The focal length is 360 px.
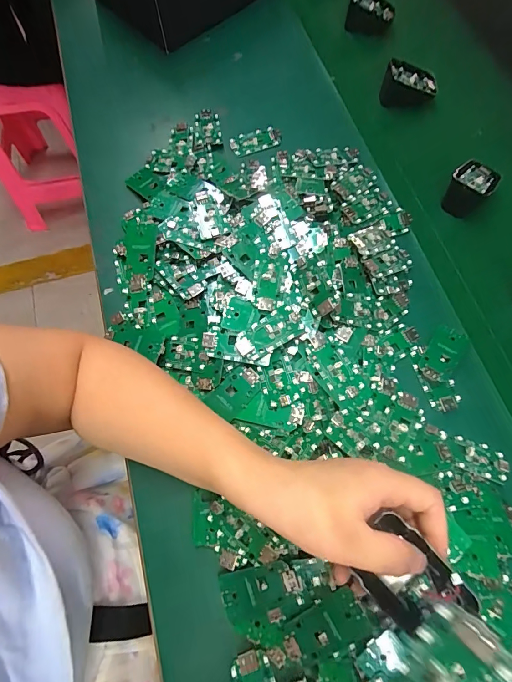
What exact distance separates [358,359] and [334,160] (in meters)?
0.25

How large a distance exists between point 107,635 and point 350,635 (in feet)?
0.62

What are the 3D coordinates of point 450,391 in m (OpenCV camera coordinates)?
(0.183, 0.047, 0.340)

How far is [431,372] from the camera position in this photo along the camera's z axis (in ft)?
1.11

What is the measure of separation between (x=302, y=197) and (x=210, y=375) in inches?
8.59

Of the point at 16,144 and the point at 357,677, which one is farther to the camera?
the point at 16,144

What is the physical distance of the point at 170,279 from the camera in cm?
36.7

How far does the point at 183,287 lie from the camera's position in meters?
0.37

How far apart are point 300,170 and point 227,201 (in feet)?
0.33

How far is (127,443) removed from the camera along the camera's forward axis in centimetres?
26.7

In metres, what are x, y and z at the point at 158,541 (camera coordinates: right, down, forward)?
(-0.082, 0.168, 0.303)

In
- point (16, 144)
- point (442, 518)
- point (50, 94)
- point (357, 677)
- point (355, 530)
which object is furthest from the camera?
point (16, 144)

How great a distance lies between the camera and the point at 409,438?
0.984ft

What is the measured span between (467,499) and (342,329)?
16.9 centimetres

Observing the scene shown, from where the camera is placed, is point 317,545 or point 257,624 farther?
point 257,624

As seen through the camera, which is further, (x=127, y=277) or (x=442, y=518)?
(x=127, y=277)

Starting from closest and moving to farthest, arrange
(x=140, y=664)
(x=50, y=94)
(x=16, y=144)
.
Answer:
(x=140, y=664) < (x=50, y=94) < (x=16, y=144)

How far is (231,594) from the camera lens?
0.28m

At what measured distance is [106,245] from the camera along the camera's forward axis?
39.0cm

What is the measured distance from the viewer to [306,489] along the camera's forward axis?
0.21 meters

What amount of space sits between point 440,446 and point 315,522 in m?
0.16

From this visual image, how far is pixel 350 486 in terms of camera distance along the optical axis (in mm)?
208

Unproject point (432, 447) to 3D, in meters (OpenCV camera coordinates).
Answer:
(0.146, 0.088, 0.299)
